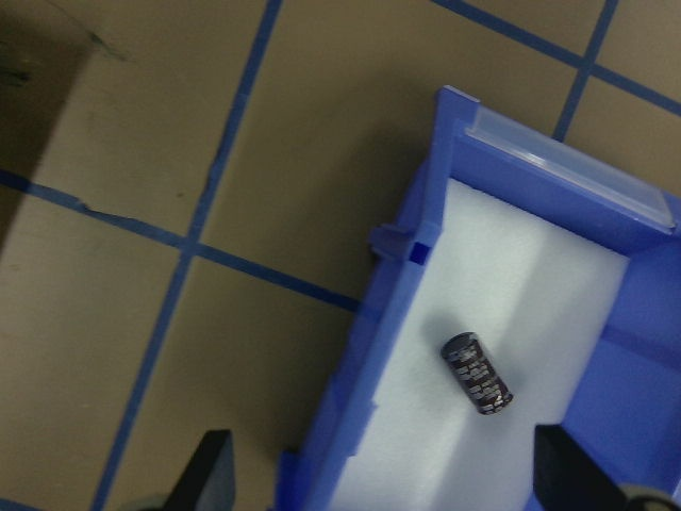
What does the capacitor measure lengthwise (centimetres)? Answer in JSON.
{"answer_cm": 6.6}
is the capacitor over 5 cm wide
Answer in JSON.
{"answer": false}
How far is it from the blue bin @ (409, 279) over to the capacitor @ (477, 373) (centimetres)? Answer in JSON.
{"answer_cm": 15.2}
